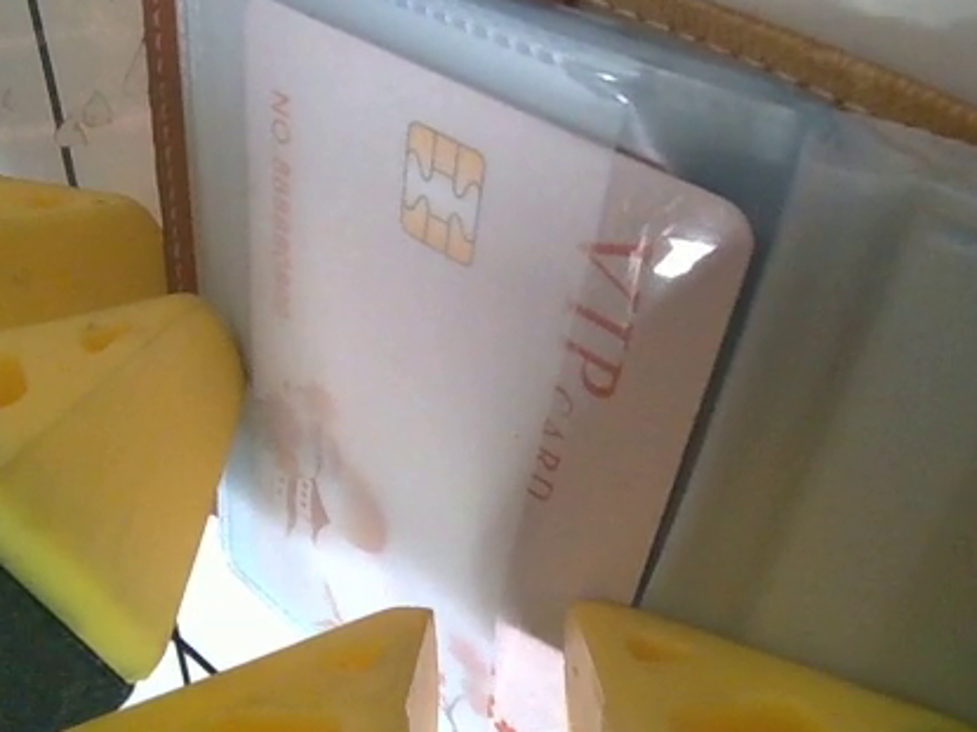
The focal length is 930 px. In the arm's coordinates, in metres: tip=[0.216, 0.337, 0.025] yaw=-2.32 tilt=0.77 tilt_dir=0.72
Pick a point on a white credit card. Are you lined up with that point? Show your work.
White credit card: at (441, 349)
Where the gripper would land if lowered vertically: (529, 633)
Error right in the image: about -0.010 m
Error up in the image: about 0.030 m
Image right, in the arm's axes = (cos(yaw), sin(yaw)) = (cos(-2.32), sin(-2.32)) = (-0.681, -0.732)
Image up, in the arm's axes = (-sin(yaw), cos(yaw)) = (0.732, -0.681)
Move = error right * image right + error up * image up = -0.010 * (-0.681, -0.732) + 0.030 * (0.732, -0.681) = (0.029, -0.013) m
New position = tip + move = (0.216, 0.337) + (0.029, -0.013) = (0.245, 0.324) m
Length of the move = sqrt(0.029^2 + (-0.013)^2) = 0.032 m
Lined up (within 0.02 m)? 0.032 >= 0.02, so no
